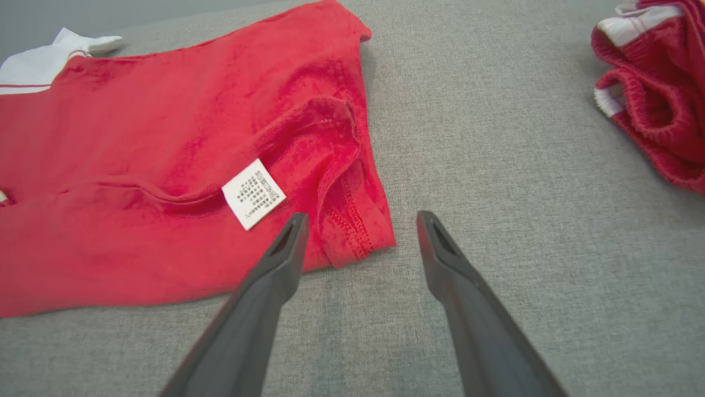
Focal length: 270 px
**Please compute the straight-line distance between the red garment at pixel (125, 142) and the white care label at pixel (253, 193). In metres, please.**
0.137 metres

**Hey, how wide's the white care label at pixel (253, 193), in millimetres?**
Best guess: 27 millimetres.

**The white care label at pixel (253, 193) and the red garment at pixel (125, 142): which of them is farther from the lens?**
I think the red garment.

